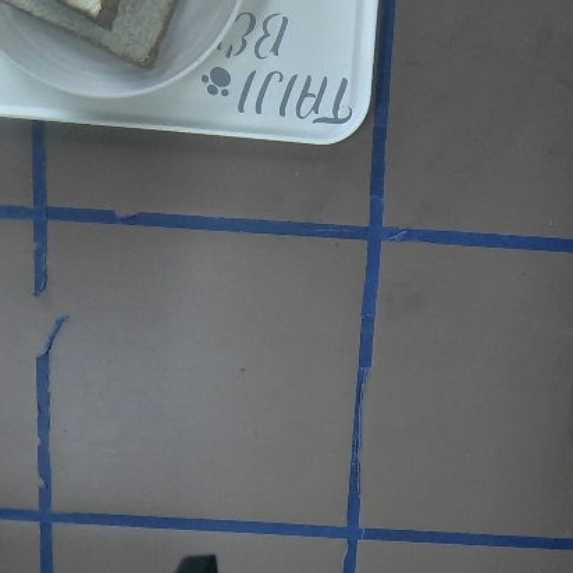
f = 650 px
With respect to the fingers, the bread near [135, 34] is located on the left.
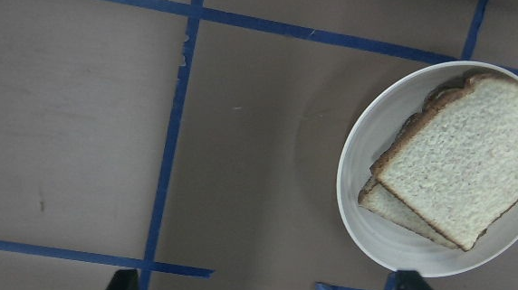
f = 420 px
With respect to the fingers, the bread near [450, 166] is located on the right.
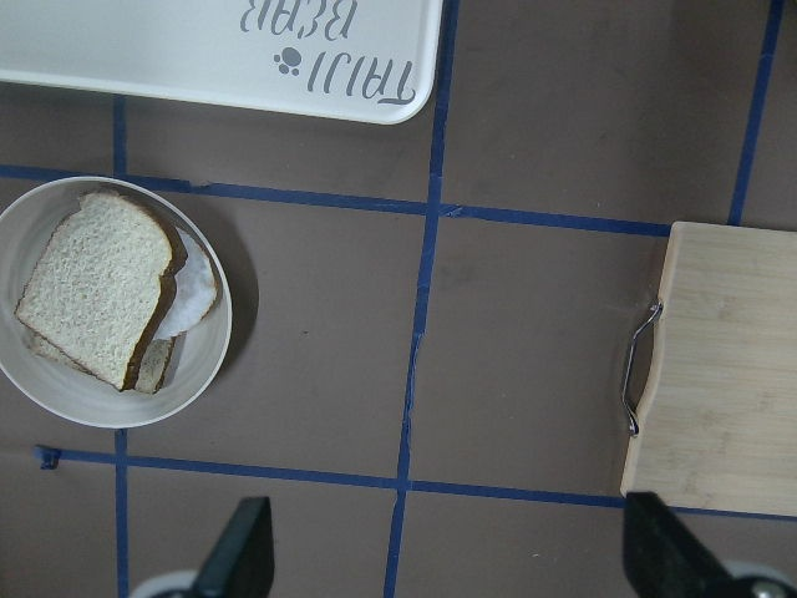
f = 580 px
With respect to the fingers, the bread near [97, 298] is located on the left.
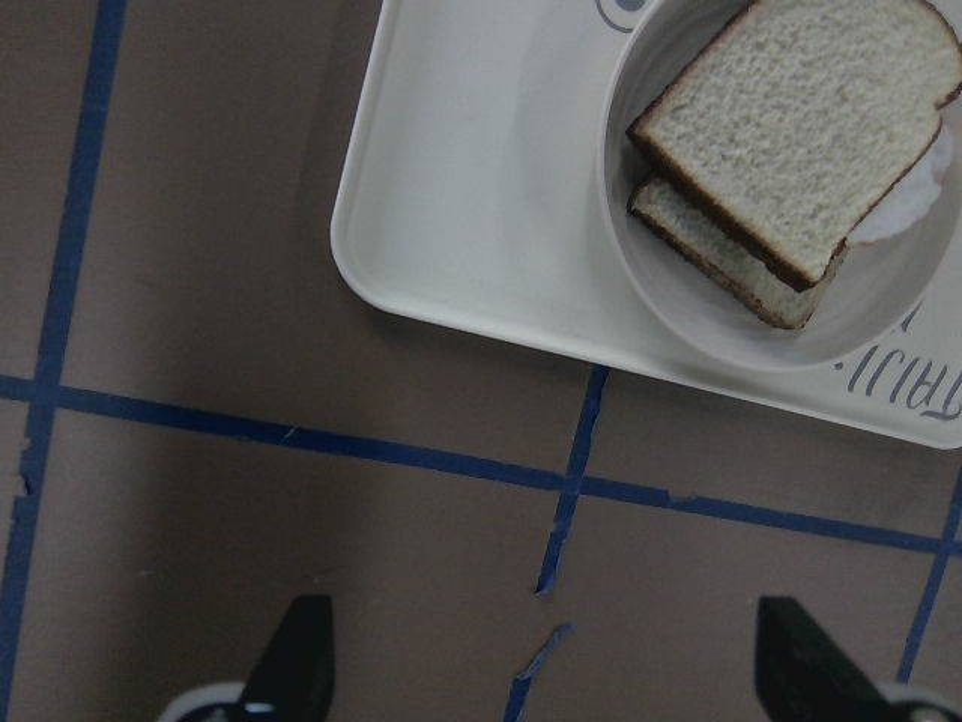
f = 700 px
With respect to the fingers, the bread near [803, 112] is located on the right.
